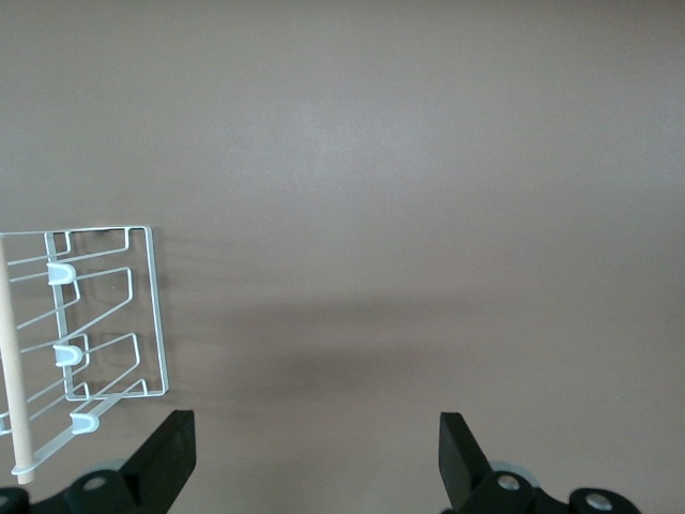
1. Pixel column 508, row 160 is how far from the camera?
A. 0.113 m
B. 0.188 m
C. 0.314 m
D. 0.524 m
D
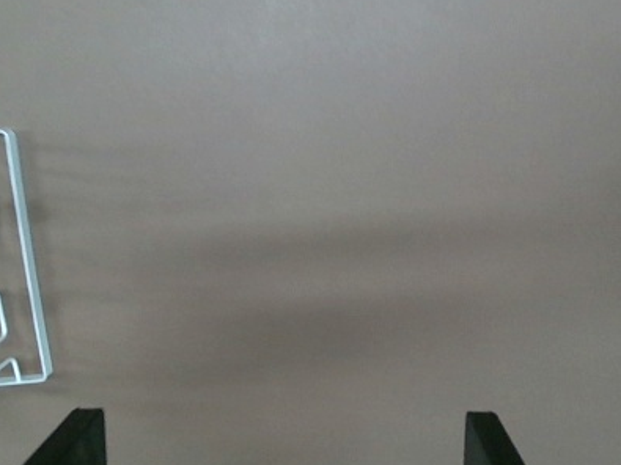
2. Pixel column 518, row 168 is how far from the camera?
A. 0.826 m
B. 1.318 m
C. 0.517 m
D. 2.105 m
C
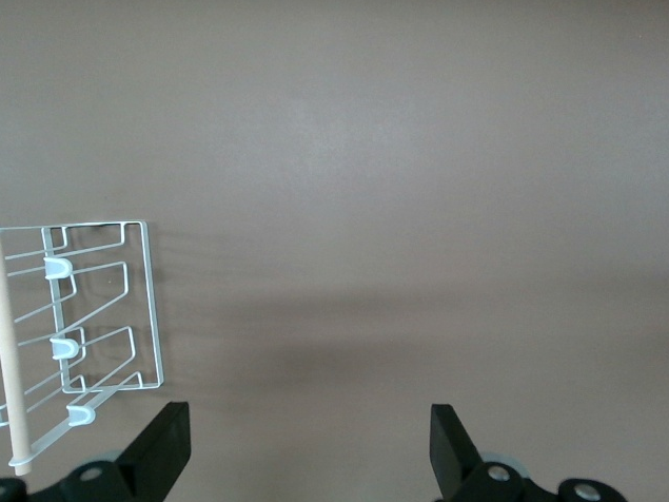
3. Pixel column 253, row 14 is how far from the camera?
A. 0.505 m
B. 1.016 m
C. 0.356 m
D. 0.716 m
A
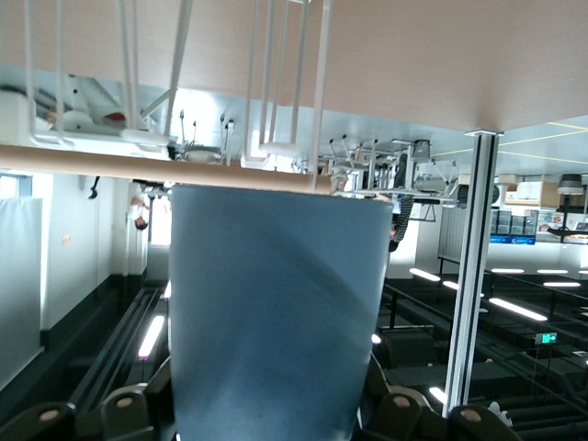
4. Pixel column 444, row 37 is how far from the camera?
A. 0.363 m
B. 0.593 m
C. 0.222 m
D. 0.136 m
A
